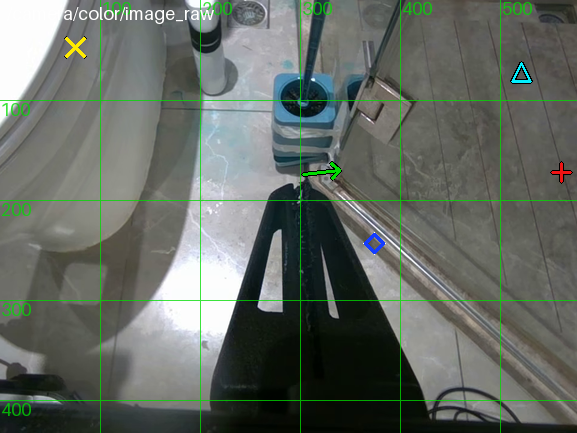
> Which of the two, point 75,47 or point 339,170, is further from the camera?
point 339,170
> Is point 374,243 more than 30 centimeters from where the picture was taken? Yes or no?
Yes.
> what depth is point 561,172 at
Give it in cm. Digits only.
41.1
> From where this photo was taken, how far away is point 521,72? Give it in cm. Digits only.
36.6
